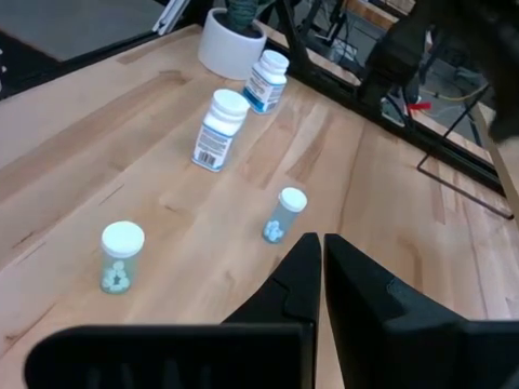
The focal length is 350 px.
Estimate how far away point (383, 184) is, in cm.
54.7
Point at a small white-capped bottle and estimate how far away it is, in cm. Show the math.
Position in the image: (122, 238)
Edges: (103, 257), (137, 257)
Apparent span = 137 - 103 = 34 px
Actual span ~ 2.3 cm
Depth = focal length * actual span / apparent span = 350 * 2.3 / 34 = 23.7 cm
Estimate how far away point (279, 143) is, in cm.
50.9
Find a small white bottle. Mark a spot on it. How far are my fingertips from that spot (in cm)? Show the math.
Where the fingertips would meet: pixel (328, 252), depth ~ 10.9 cm
Small white bottle: pixel (224, 119), depth ~ 36.8 cm
Forward = object depth - fingertip depth = 36.8 - 10.9 = 25.9 cm
Right of the fingertips ~ -8.3 cm
Down from the fingertips ~ -9.5 cm
Straight-line distance = sqrt(forward**2 + right**2 + down**2) = sqrt(25.9**2 + (-8.3)**2 + (-9.5)**2) = 28.8 cm
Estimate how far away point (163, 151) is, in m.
0.401
